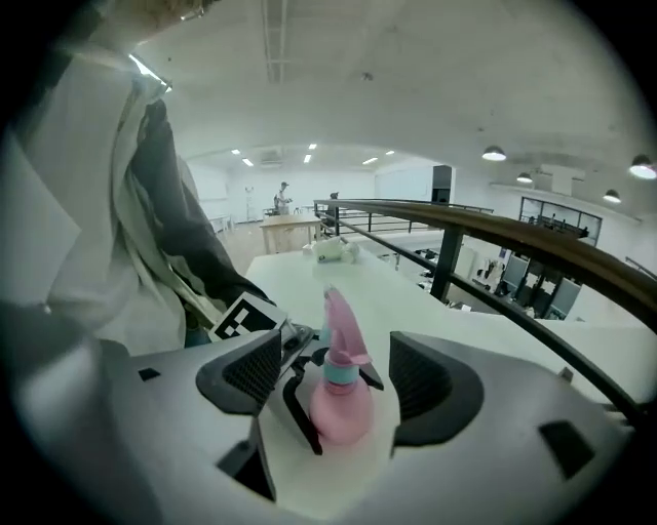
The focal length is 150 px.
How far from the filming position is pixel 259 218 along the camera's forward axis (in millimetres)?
5662

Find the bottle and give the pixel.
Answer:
(339, 411)
